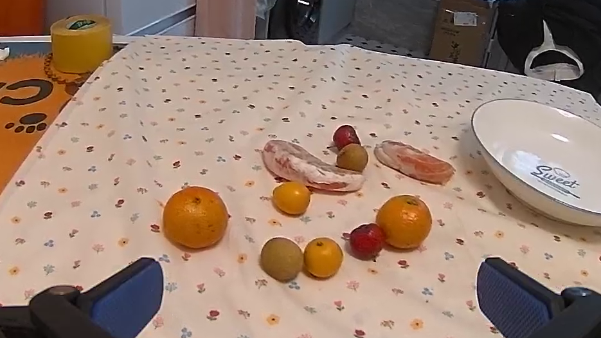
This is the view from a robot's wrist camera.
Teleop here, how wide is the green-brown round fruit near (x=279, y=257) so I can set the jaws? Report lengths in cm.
2.8 centimeters
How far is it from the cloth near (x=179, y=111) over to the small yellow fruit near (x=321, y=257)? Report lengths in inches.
9.6 inches
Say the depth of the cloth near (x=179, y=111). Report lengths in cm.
46.5 centimeters
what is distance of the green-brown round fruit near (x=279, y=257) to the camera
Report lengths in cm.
29.2 centimeters
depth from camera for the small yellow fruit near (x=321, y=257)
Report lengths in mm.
299 millimeters
